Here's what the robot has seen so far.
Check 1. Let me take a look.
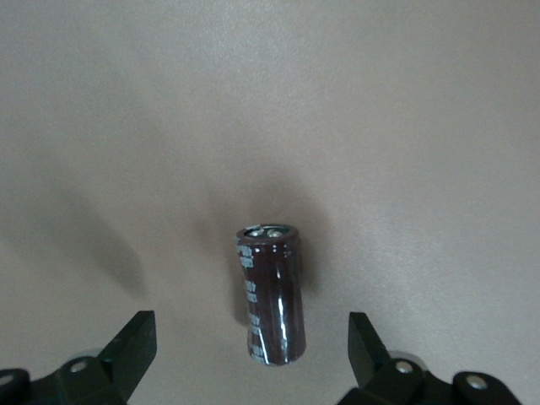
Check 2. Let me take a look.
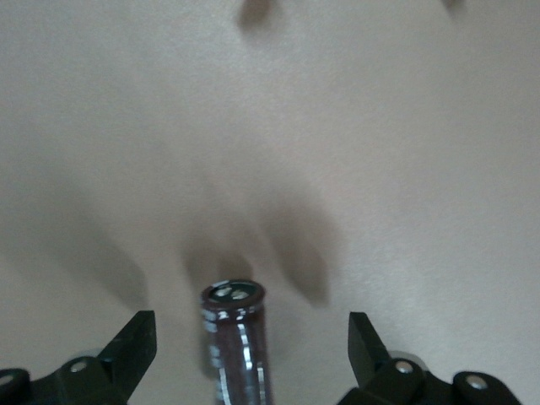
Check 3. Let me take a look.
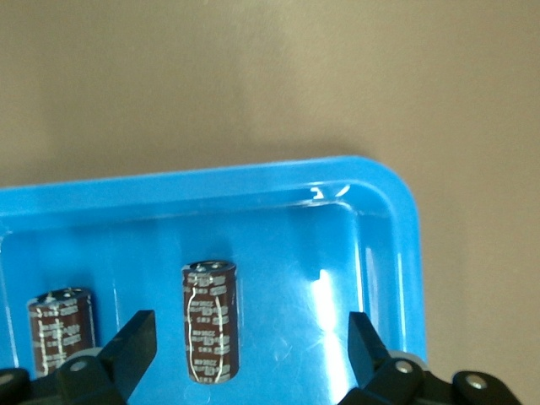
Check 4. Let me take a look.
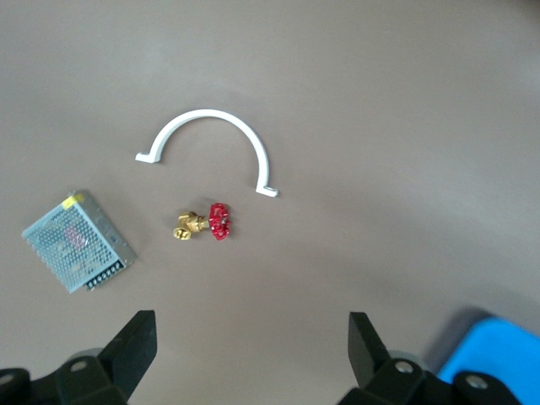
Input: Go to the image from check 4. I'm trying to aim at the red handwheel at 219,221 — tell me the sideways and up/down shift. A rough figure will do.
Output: 6 cm to the left, 2 cm up.
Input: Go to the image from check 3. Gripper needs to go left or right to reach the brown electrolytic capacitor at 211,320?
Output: Left.
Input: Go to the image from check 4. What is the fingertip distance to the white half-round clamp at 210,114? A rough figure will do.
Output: 34 cm.
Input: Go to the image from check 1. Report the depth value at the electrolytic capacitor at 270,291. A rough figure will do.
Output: 14 cm.
